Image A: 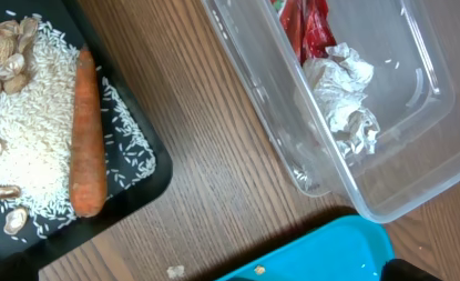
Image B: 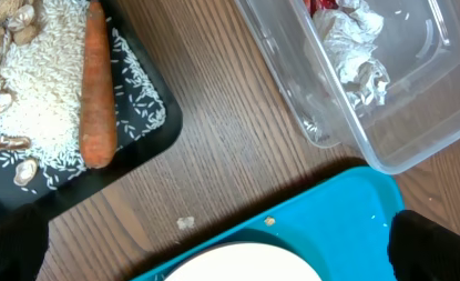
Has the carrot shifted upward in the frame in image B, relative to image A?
Yes
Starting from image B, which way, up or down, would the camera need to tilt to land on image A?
Up
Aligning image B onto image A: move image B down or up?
Down
